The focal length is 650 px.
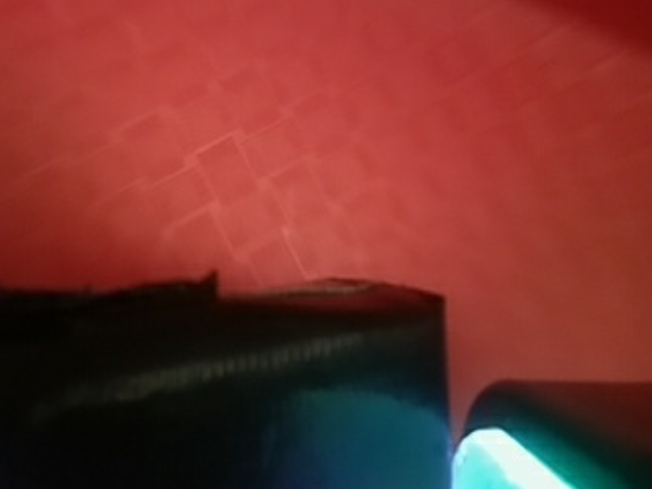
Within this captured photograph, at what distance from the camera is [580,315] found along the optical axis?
13.1 centimetres

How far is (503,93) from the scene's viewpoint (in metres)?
0.12

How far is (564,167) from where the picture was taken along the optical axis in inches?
5.07

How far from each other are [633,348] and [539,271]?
2.6cm

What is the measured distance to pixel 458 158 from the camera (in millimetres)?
122

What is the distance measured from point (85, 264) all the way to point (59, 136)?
2.2 cm

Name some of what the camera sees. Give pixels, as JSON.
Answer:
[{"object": "black box", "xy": [195, 484]}]

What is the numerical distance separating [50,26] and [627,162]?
0.357ft

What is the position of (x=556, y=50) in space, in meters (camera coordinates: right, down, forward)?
(0.043, -0.036, 0.127)

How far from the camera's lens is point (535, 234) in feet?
0.42

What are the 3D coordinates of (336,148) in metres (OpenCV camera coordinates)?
(0.002, -0.017, 0.115)

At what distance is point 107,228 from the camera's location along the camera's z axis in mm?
103

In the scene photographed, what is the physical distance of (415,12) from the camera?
0.387 feet

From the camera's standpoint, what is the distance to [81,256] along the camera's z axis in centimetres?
10.2

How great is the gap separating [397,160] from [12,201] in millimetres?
66
